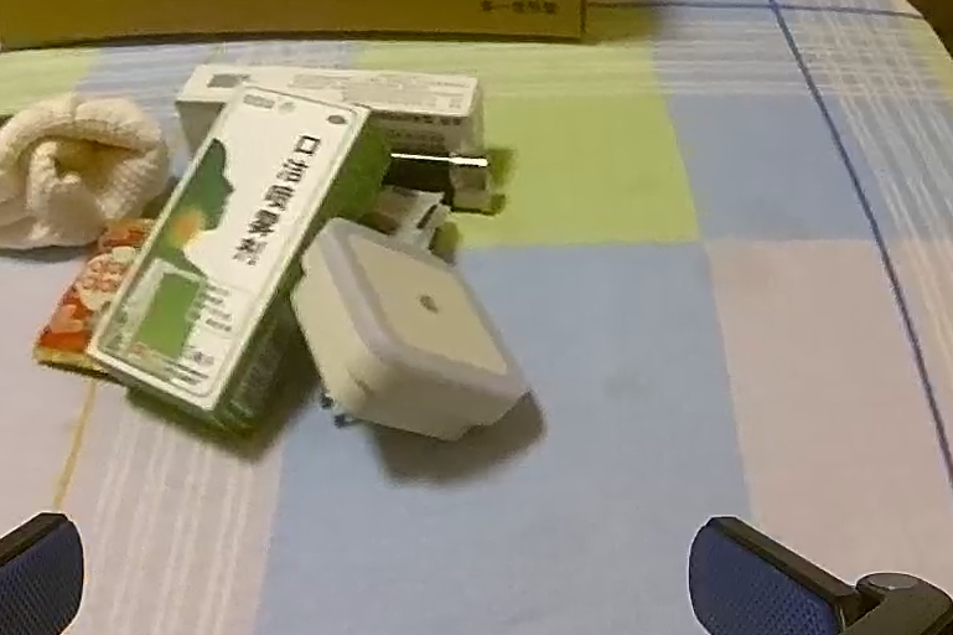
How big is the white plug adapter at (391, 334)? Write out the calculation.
Actual span ≈ 7.6 cm
Edges: (324, 226), (458, 441)
Apparent span = √((458 - 324)² + (441 - 226)²) = 253 px
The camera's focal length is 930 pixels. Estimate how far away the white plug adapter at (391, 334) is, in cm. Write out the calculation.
Distance = focal length · actual span / apparent span = 930 · 7.6 / 253 = 27.9 cm
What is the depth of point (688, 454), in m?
0.28
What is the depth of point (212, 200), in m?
0.31
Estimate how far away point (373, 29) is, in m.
0.45
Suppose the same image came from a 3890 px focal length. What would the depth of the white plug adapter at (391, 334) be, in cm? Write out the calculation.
Distance = focal length · actual span / apparent span = 3890 · 7.6 / 253 = 116.9 cm
